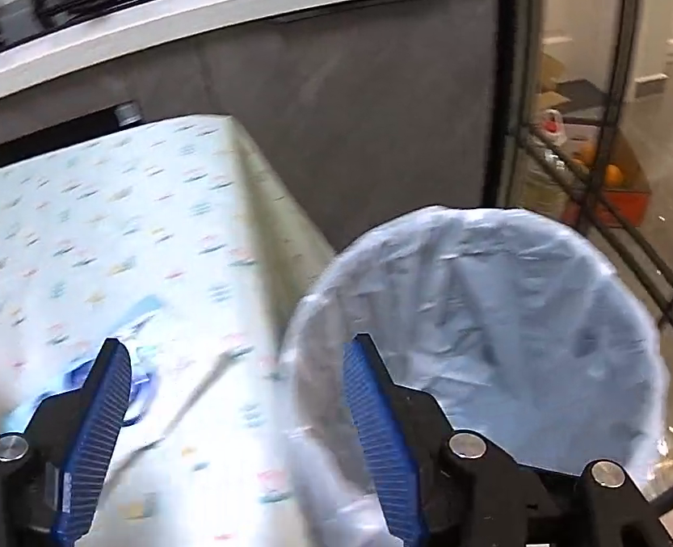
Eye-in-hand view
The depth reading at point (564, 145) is eighty-three centimetres.
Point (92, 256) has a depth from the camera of thirty-eight centimetres.
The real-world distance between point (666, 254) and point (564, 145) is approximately twenty-nine centimetres.
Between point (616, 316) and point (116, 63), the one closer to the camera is point (616, 316).
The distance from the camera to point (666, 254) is sixty-four centimetres.
